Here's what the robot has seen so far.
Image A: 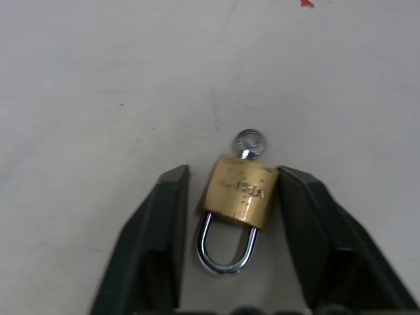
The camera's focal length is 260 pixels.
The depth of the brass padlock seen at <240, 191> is 0.090 metres.
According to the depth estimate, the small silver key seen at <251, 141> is 0.107 metres from the camera.
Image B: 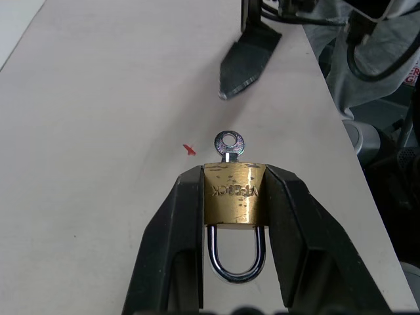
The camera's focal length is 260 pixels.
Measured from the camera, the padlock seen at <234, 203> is 0.089 metres away.
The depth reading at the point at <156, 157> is 0.227 metres.
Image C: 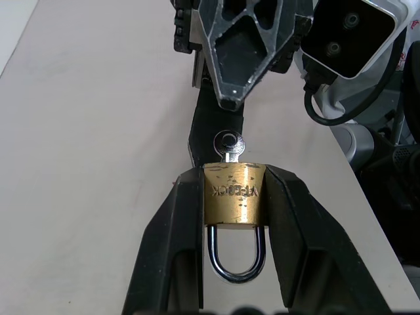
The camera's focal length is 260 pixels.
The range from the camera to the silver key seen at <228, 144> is 0.113 metres.
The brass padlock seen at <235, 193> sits 0.091 metres from the camera.
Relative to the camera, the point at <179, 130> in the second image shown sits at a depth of 0.244 metres.
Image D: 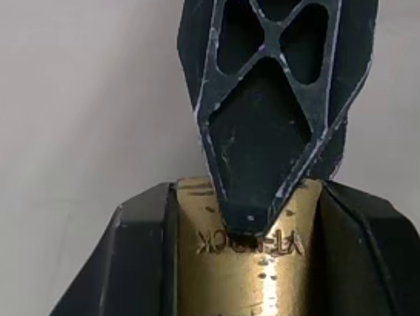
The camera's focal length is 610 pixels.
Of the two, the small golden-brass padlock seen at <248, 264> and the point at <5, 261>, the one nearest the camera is the small golden-brass padlock seen at <248, 264>.
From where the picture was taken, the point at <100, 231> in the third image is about 0.203 metres away.
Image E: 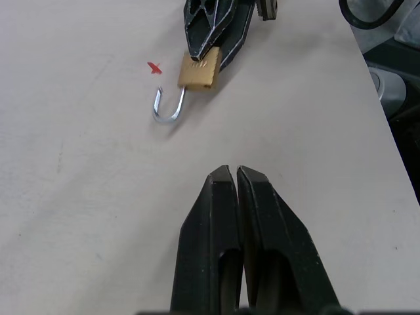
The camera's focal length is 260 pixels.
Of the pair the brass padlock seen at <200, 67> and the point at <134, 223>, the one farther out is the brass padlock seen at <200, 67>.
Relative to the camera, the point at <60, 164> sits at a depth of 0.147 metres.
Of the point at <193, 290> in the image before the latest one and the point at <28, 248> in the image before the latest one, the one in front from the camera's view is the point at <193, 290> in the image before the latest one.
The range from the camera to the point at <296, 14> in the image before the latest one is 0.085 metres.
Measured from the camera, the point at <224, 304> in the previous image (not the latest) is 0.087 metres away.
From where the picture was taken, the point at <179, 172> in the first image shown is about 0.093 metres away.
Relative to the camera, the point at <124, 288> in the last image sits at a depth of 0.116 metres.
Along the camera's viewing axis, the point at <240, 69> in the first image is 0.120 metres out.
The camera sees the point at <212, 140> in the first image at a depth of 0.108 metres.
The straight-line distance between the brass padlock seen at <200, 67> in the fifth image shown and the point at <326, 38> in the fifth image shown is 0.120 metres.
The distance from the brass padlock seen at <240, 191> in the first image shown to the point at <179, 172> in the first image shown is 0.022 metres.
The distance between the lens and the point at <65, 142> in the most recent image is 0.154 metres.
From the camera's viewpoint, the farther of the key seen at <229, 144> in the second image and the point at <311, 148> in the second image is the point at <311, 148> in the second image.
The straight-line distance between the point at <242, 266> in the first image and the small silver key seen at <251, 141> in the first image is 0.048 metres.
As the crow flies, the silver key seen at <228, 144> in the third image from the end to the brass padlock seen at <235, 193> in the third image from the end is 0.029 metres.
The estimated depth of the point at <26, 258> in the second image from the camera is 0.173 metres.
